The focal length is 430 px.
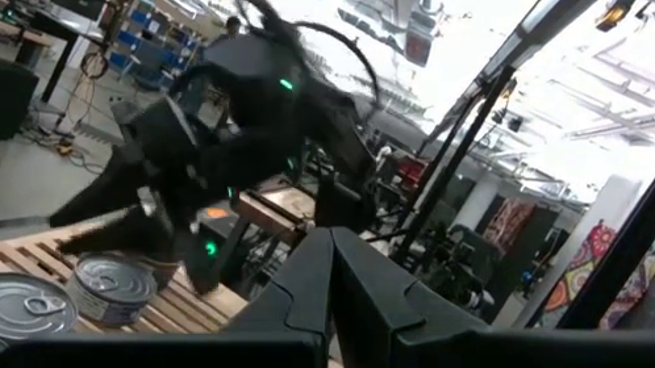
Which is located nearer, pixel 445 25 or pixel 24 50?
pixel 24 50

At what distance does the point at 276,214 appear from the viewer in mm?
1967

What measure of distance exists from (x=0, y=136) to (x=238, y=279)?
2196 millimetres

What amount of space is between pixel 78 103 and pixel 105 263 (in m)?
4.445

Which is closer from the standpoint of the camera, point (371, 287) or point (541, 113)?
point (371, 287)

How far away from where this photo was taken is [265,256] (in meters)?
3.009

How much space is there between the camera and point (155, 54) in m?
4.413

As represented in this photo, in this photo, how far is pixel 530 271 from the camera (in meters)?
4.789

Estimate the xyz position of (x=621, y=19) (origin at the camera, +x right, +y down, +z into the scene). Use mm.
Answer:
(1962, -1108, 2962)

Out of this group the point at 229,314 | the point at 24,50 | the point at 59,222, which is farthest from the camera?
the point at 24,50

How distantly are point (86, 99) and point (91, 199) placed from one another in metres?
4.585

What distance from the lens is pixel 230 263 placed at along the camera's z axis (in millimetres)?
2169

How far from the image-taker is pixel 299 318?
62mm

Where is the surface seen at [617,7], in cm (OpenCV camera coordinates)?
(190.8, -117.0, 291.5)

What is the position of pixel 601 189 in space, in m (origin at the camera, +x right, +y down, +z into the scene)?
(2.840, 0.059, 4.629)

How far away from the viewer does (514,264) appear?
4799 mm

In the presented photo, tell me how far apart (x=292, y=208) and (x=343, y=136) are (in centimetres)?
185.5

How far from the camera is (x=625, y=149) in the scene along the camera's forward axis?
4.572 m

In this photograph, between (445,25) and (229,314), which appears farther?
(445,25)

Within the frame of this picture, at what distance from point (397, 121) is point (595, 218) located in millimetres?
2249

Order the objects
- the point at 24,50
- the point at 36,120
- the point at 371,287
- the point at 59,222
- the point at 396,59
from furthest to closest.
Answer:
the point at 396,59
the point at 36,120
the point at 24,50
the point at 59,222
the point at 371,287

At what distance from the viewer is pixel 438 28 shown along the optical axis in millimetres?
4469

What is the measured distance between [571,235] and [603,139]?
3.442 ft
